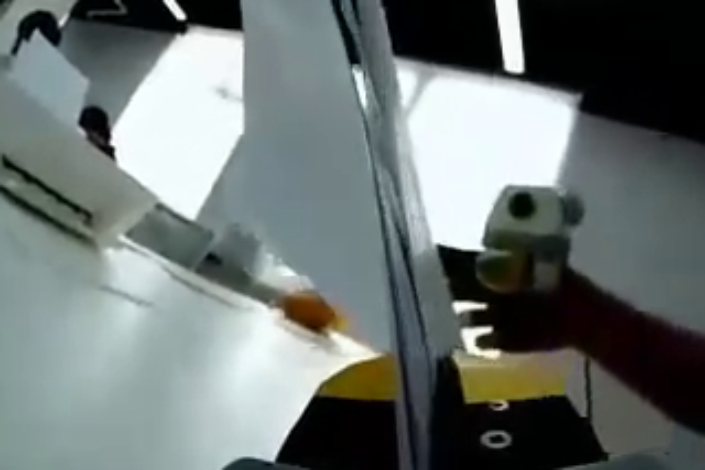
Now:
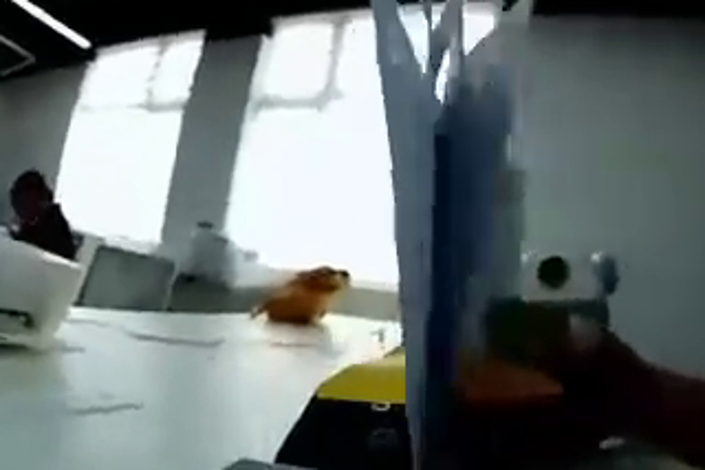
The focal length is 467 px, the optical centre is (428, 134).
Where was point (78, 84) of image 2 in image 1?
[161, 50]
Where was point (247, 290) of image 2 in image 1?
[267, 286]
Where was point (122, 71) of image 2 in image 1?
[207, 53]
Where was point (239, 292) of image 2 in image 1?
[259, 285]
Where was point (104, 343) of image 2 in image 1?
[147, 265]
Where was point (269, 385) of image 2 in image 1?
[287, 350]
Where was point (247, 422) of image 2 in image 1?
[271, 362]
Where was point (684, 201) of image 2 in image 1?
[696, 324]
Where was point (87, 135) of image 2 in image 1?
[154, 99]
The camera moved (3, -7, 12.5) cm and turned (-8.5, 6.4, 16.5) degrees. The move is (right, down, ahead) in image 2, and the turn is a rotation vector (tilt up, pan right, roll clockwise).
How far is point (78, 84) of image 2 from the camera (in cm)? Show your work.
Same point in image 1: (161, 50)
Lens distortion: too large to triangulate
Estimated depth ≈ 376.2 cm
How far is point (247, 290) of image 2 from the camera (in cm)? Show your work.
Same point in image 1: (267, 286)
Lens distortion: too large to triangulate
Estimated depth ≈ 228.2 cm
